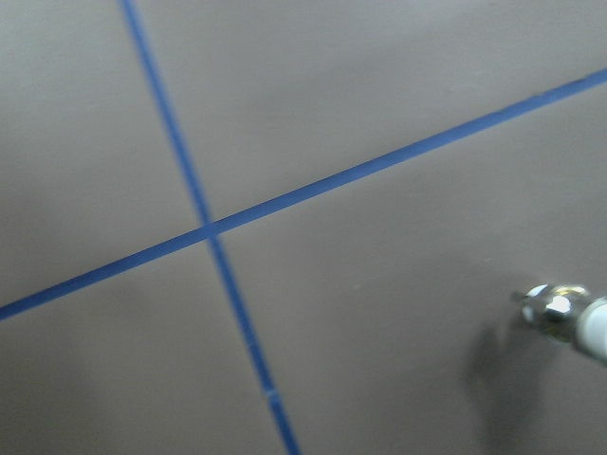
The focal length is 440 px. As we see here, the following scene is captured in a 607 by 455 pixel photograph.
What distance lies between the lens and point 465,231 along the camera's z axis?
1.087ft

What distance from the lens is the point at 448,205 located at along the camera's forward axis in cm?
33.1

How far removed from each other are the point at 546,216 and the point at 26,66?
0.41 metres

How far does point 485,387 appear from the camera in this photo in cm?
33.2

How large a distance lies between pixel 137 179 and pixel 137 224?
0.111ft

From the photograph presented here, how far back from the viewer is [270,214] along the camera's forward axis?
1.097ft

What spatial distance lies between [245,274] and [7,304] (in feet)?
0.61

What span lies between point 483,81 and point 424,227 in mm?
117

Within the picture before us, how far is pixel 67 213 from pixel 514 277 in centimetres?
34.2

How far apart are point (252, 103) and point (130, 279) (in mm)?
163

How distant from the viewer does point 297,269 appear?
33.4cm

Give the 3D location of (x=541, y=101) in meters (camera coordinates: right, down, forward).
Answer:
(0.177, -0.096, 0.329)

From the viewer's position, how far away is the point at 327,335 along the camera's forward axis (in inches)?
13.17

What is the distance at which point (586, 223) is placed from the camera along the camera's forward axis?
32.9 centimetres

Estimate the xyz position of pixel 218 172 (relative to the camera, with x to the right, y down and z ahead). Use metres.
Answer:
(-0.065, -0.043, 0.335)

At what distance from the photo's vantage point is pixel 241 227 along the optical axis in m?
0.34

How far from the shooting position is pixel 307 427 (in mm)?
336

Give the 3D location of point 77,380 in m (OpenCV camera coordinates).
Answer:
(-0.174, 0.116, 0.339)
